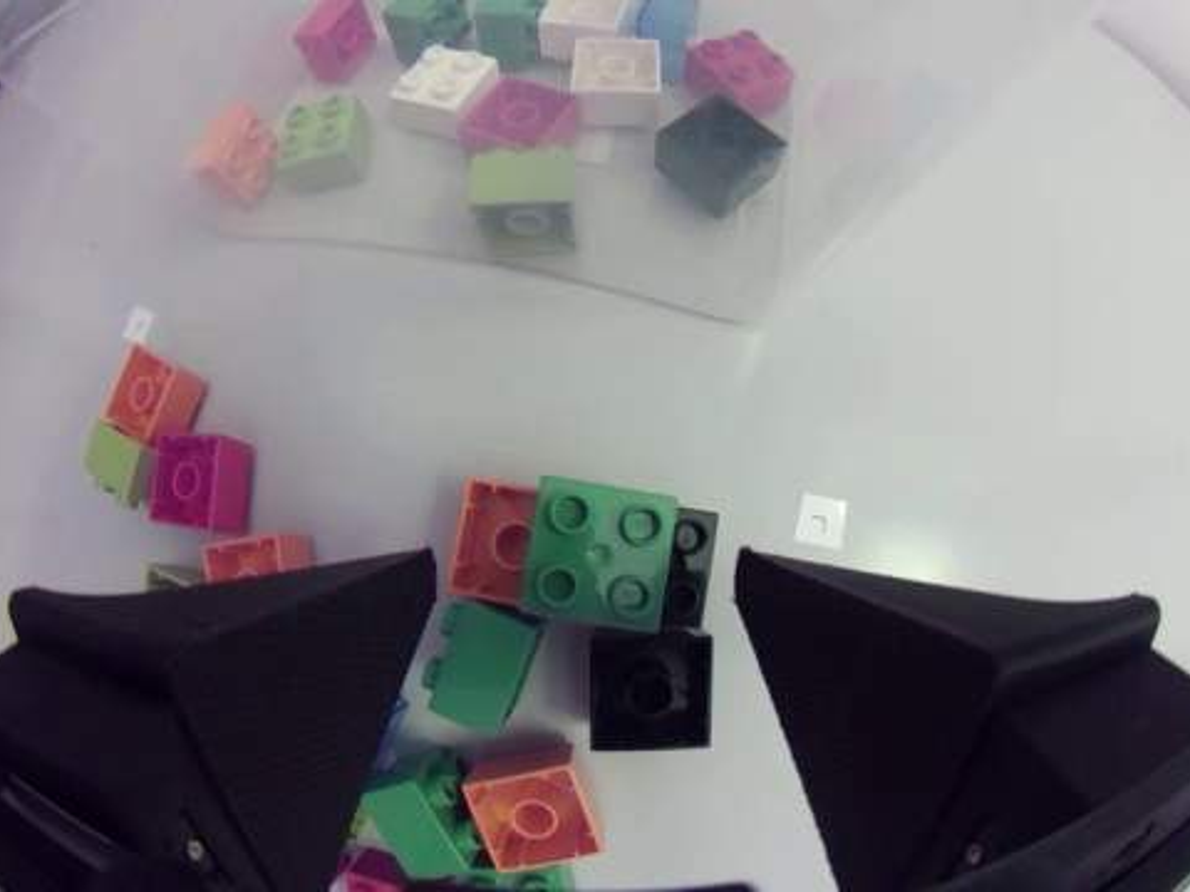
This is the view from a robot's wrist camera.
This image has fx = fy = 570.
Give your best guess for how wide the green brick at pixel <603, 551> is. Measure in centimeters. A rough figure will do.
3 cm.
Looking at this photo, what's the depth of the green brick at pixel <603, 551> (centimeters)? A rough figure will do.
12 cm.
